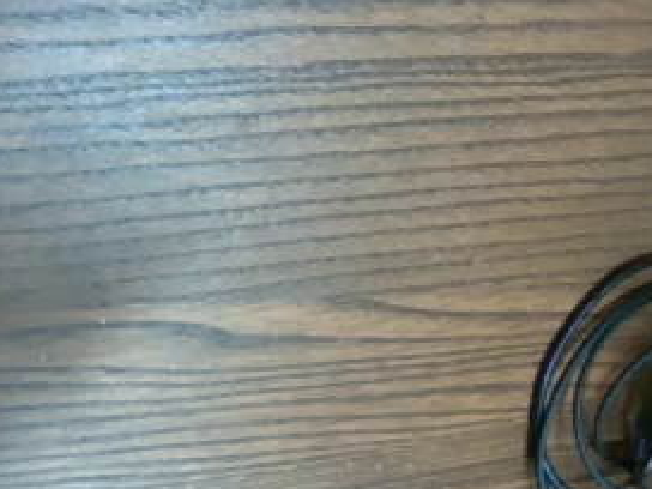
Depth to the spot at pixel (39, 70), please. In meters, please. 0.232 m
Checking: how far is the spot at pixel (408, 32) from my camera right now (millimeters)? 272 mm
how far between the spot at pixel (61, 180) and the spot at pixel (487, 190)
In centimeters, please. 14.7 cm
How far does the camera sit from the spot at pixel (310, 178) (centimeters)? 26.6 cm
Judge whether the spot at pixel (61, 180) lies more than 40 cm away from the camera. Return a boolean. false
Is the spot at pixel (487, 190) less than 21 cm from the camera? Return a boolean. false
